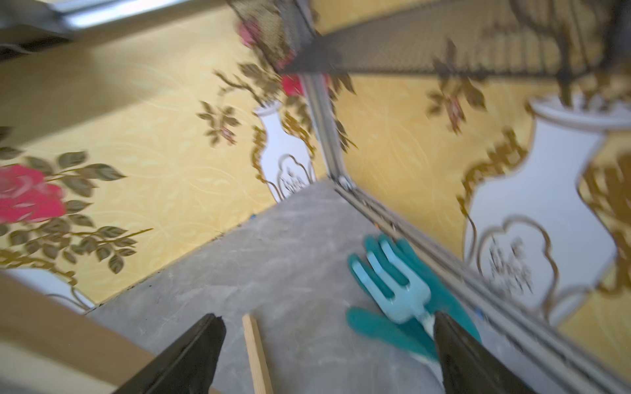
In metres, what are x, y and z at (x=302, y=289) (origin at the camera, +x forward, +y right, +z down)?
(0.353, -0.032, 0.136)

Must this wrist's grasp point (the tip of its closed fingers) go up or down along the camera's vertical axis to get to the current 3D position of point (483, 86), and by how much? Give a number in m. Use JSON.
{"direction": "up", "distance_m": 0.163}

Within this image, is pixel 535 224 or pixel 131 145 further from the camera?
pixel 131 145

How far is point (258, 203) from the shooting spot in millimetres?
551

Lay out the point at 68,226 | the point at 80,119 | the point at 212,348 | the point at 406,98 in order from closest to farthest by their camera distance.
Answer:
the point at 212,348, the point at 406,98, the point at 80,119, the point at 68,226

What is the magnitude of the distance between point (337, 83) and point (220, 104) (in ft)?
0.764

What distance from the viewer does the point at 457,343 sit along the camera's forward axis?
0.074m

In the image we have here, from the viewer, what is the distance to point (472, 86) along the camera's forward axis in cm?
25.2

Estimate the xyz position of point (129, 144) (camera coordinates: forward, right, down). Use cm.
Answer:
(40.7, -35.6, -9.2)

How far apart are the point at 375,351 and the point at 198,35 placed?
0.524 m

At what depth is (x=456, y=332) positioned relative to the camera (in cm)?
7.7

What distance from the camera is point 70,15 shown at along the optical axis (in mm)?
264

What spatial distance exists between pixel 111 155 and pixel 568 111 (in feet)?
2.081

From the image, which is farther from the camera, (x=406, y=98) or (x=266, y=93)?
(x=266, y=93)

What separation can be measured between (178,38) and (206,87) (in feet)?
0.246

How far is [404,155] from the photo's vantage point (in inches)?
15.28

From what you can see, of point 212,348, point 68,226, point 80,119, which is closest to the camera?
point 212,348

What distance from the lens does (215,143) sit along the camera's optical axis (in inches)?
18.13

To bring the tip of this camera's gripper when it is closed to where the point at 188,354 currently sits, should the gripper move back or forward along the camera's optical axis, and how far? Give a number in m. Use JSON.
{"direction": "back", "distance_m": 0.017}

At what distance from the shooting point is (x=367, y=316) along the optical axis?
27.0 cm

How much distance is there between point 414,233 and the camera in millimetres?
395

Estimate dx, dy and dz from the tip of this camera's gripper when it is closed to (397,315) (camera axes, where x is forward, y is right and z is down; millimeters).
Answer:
(172, 90, 80)

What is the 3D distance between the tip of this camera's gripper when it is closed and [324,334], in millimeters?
232

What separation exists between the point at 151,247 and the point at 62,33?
37.8 cm

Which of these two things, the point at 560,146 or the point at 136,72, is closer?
the point at 560,146

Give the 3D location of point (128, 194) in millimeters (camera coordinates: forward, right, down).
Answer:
(442, -387, -6)

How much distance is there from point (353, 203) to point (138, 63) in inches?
17.62
